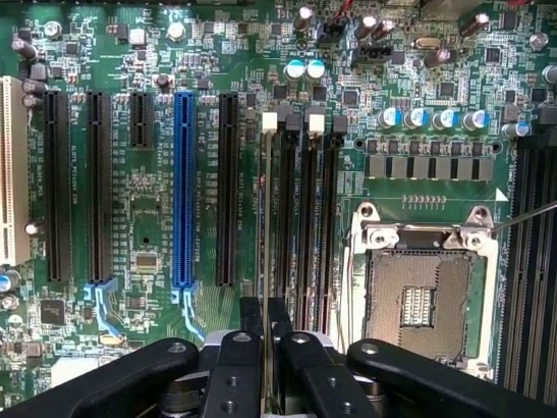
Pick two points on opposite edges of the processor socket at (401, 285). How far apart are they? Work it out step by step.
Physical size ≈ 7.6 cm
Opposite edges: (342, 281), (494, 292)
Size in pixels = √((494 - 342)² + (292 - 281)²) = 152 px
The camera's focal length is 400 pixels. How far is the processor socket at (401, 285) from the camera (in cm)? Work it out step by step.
Depth = focal length × physical size / size in pixels = 400 × 7.6 / 152 = 20.0 cm
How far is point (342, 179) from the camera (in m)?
0.19
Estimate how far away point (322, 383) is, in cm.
8.9
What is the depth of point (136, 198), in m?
0.20
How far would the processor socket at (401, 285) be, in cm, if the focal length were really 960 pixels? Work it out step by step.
Depth = focal length × physical size / size in pixels = 960 × 7.6 / 152 = 48.0 cm
